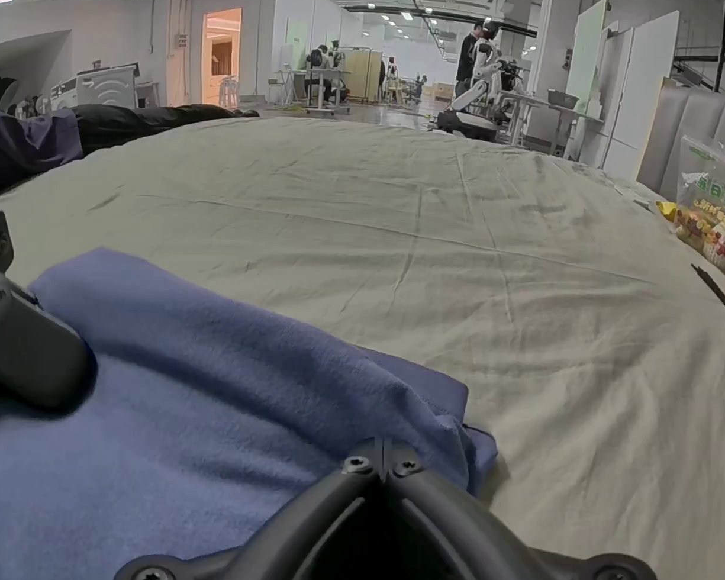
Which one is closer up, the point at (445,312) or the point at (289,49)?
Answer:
the point at (445,312)
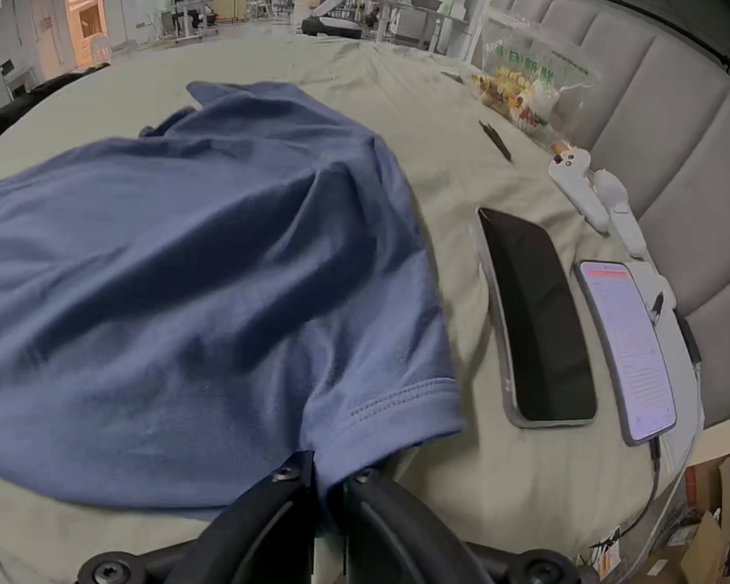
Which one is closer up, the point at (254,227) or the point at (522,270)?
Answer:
the point at (254,227)
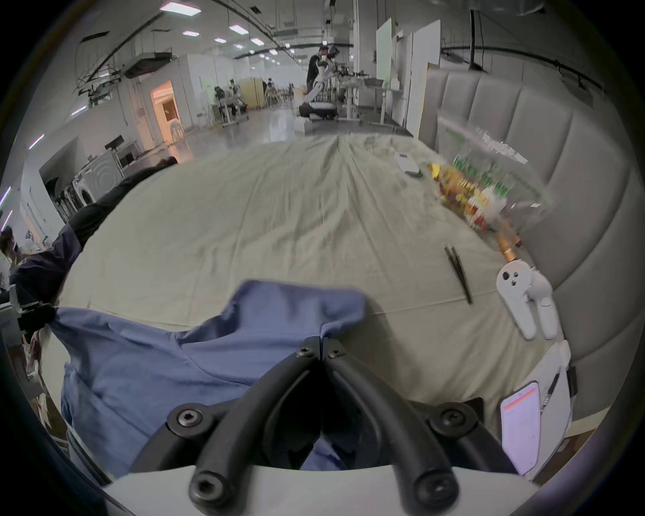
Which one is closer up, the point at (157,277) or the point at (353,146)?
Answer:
the point at (157,277)
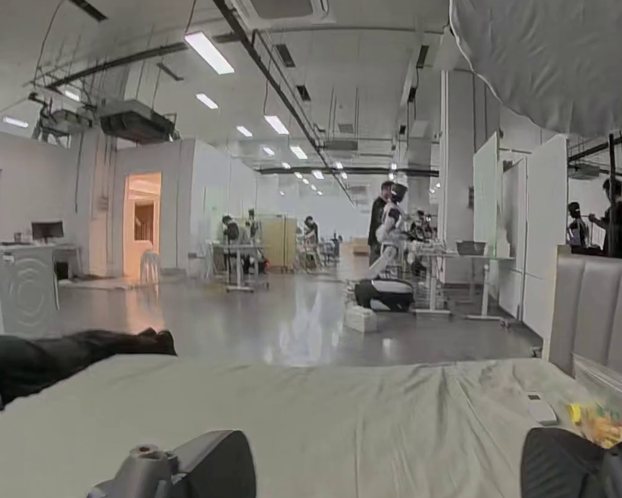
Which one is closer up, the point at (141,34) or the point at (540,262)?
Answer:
the point at (540,262)
